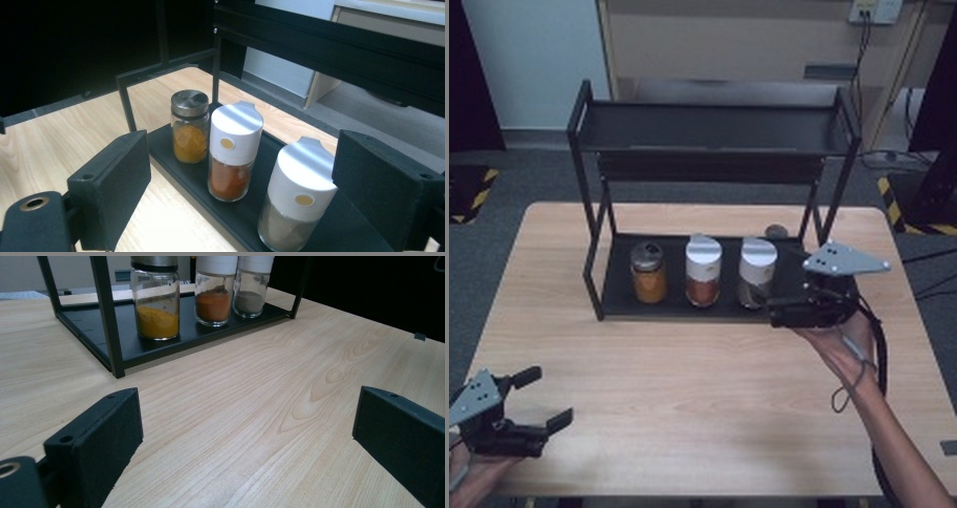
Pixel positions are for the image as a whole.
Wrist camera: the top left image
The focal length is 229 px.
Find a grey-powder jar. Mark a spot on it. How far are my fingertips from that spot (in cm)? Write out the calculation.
Where the fingertips would meet: pixel (240, 143), depth ≈ 11.2 cm
Grey-powder jar: pixel (296, 193), depth ≈ 19.5 cm
Ahead = object depth - fingertip depth = 19.5 - 11.2 = 8.3 cm
Right of the fingertips ≈ 5.5 cm
Down from the fingertips ≈ 4.9 cm
Distance = √(ahead² + right² + down²) = √(8.3² + 5.5² + 4.9²) = 11.1 cm
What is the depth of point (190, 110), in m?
0.323
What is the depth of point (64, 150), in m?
0.393
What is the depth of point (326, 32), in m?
0.296
